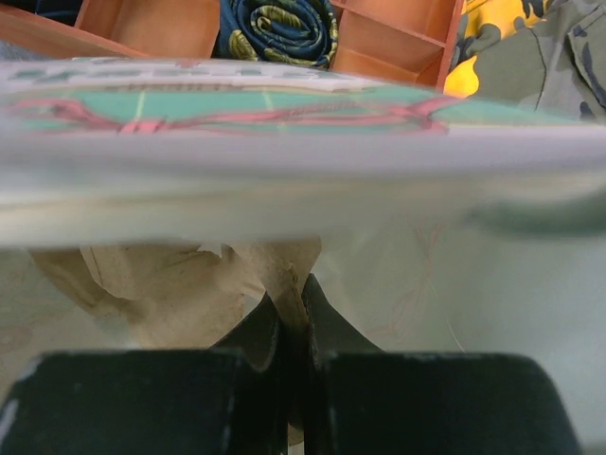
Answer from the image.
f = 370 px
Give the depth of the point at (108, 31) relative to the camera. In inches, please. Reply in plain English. From the lens, the point at (108, 31) is about 10.9 inches away.
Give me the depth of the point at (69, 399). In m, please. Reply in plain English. In camera coordinates, the point at (69, 399) has a depth of 0.032 metres.
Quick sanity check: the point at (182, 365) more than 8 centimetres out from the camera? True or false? False
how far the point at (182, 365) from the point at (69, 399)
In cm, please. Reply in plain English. The distance from the point at (182, 365) to the point at (69, 399) is 1.0 centimetres.
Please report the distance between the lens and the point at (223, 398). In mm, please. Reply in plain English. From the viewpoint of this photo, the point at (223, 398) is 35 millimetres away.
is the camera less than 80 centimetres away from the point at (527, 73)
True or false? True
